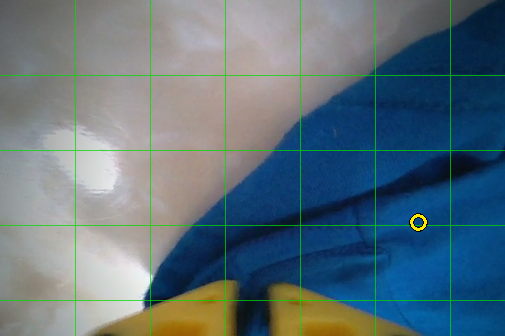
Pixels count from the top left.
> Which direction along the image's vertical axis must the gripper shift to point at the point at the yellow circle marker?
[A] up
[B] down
A
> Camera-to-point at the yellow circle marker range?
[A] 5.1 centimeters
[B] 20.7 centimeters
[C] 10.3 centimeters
C
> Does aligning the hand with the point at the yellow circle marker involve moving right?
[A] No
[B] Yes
B
